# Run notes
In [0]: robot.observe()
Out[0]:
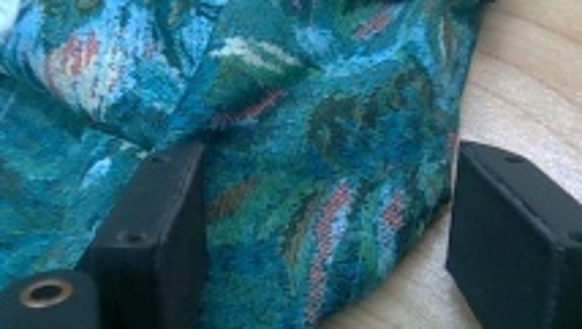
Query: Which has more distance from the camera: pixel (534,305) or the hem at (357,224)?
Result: Of the hem at (357,224) and pixel (534,305), the one with the larger depth is the hem at (357,224).
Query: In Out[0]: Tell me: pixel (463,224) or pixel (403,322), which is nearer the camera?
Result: Measured from the camera, the closer of pixel (463,224) and pixel (403,322) is pixel (463,224).
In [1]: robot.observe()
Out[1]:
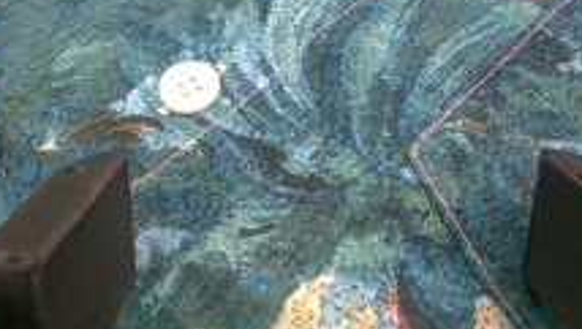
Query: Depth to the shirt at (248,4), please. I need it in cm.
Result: Measured from the camera, the shirt at (248,4) is 13.6 cm away.
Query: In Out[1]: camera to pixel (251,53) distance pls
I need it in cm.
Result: From where the picture was taken, pixel (251,53) is about 12.8 cm away.
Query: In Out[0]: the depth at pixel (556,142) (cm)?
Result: The range from the camera to pixel (556,142) is 11.8 cm.
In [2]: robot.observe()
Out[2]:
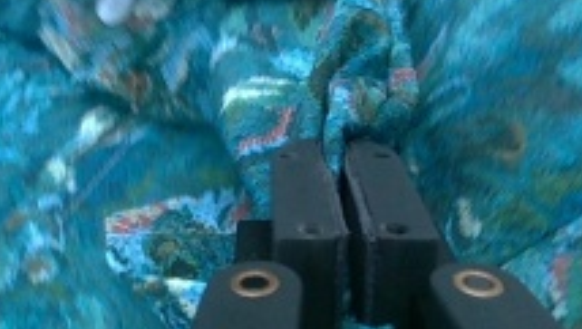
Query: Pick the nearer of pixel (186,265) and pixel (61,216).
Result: Pixel (186,265) and pixel (61,216) differ in depth, and the closer of them is pixel (186,265).
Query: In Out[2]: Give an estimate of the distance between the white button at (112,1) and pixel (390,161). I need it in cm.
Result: The Euclidean distance from the white button at (112,1) to pixel (390,161) measures 12.9 cm.
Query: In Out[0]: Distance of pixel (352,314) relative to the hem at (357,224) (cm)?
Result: The distance of the hem at (357,224) from pixel (352,314) is about 2.4 cm.
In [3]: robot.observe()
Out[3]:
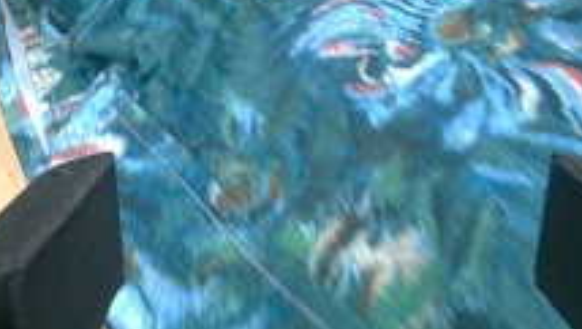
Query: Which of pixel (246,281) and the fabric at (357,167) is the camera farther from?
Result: Comparing how far pixel (246,281) and the fabric at (357,167) are from the camera, the farther is the fabric at (357,167).
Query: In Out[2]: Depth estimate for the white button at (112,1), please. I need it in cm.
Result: The distance from the camera to the white button at (112,1) is 18.9 cm.
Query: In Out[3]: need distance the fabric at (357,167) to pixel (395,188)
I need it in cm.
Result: The fabric at (357,167) and pixel (395,188) sit about 1.1 cm from each other.
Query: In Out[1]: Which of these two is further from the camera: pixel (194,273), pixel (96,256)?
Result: As for pixel (194,273) and pixel (96,256), the farther away is pixel (194,273).
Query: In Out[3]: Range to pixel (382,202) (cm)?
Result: The z-distance from the camera to pixel (382,202) is 13.9 cm.
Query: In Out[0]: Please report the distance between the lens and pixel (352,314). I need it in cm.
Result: In camera coordinates, pixel (352,314) has a depth of 11.5 cm.
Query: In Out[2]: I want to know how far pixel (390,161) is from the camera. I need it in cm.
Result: The distance from the camera to pixel (390,161) is 9.8 cm.
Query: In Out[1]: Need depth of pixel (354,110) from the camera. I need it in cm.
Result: As far as I can tell, pixel (354,110) is 12.0 cm from the camera.
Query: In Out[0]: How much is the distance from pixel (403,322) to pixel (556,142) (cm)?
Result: The distance from pixel (403,322) to pixel (556,142) is 4.7 cm.
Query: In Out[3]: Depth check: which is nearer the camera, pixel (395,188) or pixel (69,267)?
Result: Between pixel (69,267) and pixel (395,188), the nearer to the camera turns out to be pixel (69,267).
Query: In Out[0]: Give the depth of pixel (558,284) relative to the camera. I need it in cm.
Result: Pixel (558,284) appears at a camera distance of 6.8 cm.
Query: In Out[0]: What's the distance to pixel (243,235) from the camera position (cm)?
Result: The camera is separated from pixel (243,235) by 10.3 cm.
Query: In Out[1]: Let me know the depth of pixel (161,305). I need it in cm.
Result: In camera coordinates, pixel (161,305) has a depth of 9.2 cm.
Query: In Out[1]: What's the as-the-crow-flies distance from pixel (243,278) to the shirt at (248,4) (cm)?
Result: The direct distance between pixel (243,278) and the shirt at (248,4) works out to 6.5 cm.
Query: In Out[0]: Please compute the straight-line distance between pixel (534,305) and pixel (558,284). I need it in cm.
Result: The vector from pixel (534,305) to pixel (558,284) has a length of 0.6 cm.
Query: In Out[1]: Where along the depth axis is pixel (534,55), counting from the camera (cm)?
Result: Relative to the camera, pixel (534,55) sits at a depth of 12.4 cm.
